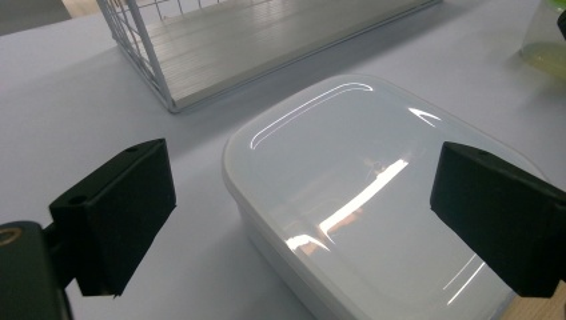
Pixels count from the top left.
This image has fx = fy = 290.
[request] Calculate the distance from pixel (x=99, y=50) to pixel (x=514, y=67). [inches] Reply in plain English.
[reply] The Euclidean distance from pixel (x=99, y=50) to pixel (x=514, y=67) measures 17.4 inches.
[request] Estimate the camera's range to pixel (x=498, y=90). [inches] Reply in plain English.
[reply] Pixel (x=498, y=90) lies at roughly 10.6 inches from the camera.
[request] what is distance of pixel (x=514, y=67) to the camera
[inches] Reply in plain English.
[reply] Looking through the camera, pixel (x=514, y=67) is about 11.5 inches away.
[request] Straight-line distance, pixel (x=314, y=67) to pixel (x=40, y=135) (inches)? Reply in plain English.
[reply] From pixel (x=314, y=67) to pixel (x=40, y=135) it is 9.8 inches.
[request] Any idea how far pixel (x=498, y=90) is from pixel (x=329, y=63) (inches)? Reply in plain English.
[reply] Measured point to point, pixel (x=498, y=90) and pixel (x=329, y=63) are 6.3 inches apart.
[request] What's the camera's distance to pixel (x=99, y=50) (inches)? Reply in plain English.
[reply] Measured from the camera, pixel (x=99, y=50) is 12.7 inches away.
[request] So which is further, pixel (x=314, y=67) or pixel (x=40, y=135)? Reply in plain English.
[reply] Between pixel (x=314, y=67) and pixel (x=40, y=135), the greater distance from the camera belongs to pixel (x=314, y=67).
[request] Depth reading at pixel (x=329, y=63) (inches)? Reply in plain English.
[reply] Pixel (x=329, y=63) has a depth from the camera of 11.8 inches.
